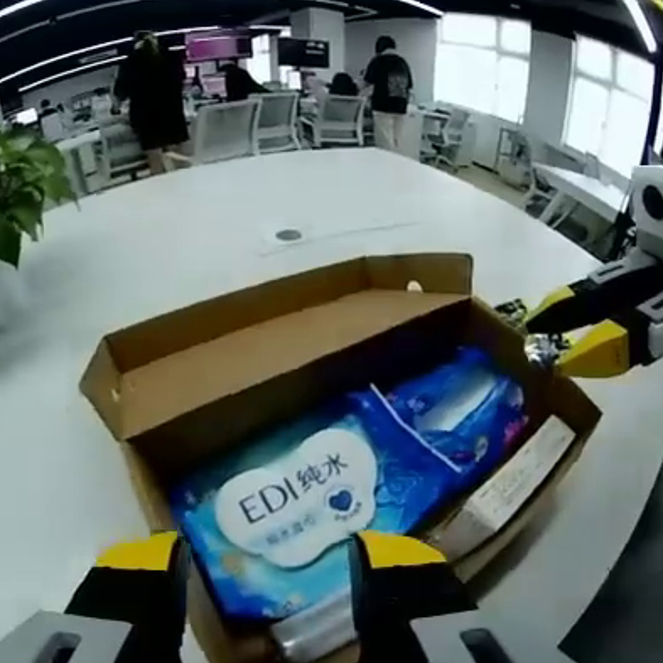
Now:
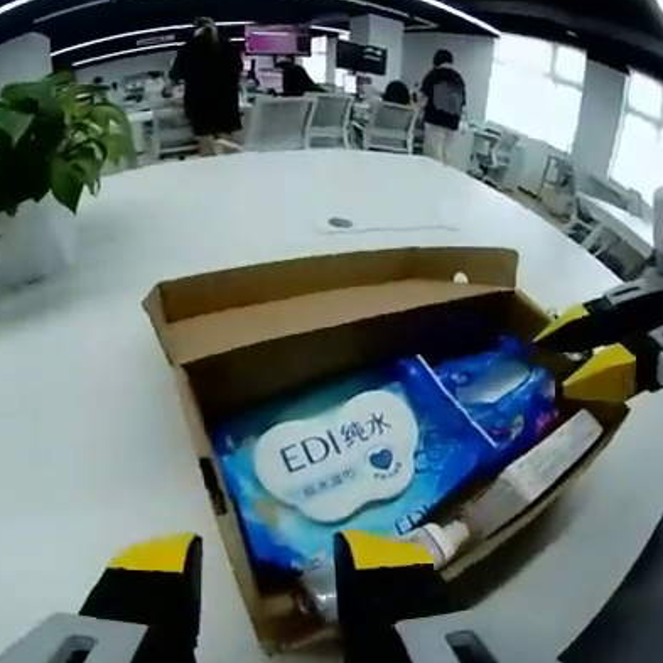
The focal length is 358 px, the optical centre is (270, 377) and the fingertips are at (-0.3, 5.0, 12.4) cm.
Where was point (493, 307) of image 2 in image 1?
[449, 319]
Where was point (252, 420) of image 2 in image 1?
[209, 475]
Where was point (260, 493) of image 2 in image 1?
[225, 545]
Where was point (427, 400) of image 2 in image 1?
[384, 432]
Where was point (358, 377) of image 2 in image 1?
[310, 416]
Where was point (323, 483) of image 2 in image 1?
[284, 531]
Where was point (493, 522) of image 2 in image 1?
[462, 547]
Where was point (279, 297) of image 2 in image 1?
[230, 330]
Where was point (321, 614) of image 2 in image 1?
[293, 661]
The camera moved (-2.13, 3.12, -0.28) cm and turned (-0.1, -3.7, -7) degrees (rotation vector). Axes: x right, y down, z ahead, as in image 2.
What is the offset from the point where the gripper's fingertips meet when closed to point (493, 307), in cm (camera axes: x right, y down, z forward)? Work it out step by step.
Same point in image 1: (449, 319)
Lens distortion: too large to triangulate
Estimated depth ~ 26.0 cm
Right of the camera ~ 19.1 cm
Down from the camera ~ -6.0 cm
From the fingertips = (right, down, depth) - fingertips = (19.1, -6.0, 26.0) - (-0.3, 5.0, 12.4) = (19.4, -11.0, 13.6) cm
Between the fingers? no
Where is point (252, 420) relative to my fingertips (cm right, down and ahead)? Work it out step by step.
Same point in image 1: (209, 475)
Lens distortion: small
Corrected for the turn = (209, 475) rotated by (0.1, 3.7, 7) degrees = (221, 467)
Shift in y = 467 - 420 = 47 px
Pixels from centre = 467 - 377 = 90 px
Depth = (focal length * move down - pixels from centre * move ahead) / shift = (358 * 3.12 - 90 * (-0.28)) / 47 = (1116.96 - (-25.2)) / 47 = 1142.16 / 47 = 24.3 cm
Right of the camera = (x - centre x) * depth / focal length = (252 - 270) * 24.3 / 358 = -1.2 cm
Down from the camera = (y - centre y) * depth / focal length = (420 - 377) * 24.3 / 358 = 2.9 cm
From the fingertips = (right, down, depth) - fingertips = (-1.2, 2.9, 24.3) - (-0.3, 5.0, 12.4) = (-0.9, -2.1, 11.9) cm
Between the fingers? no
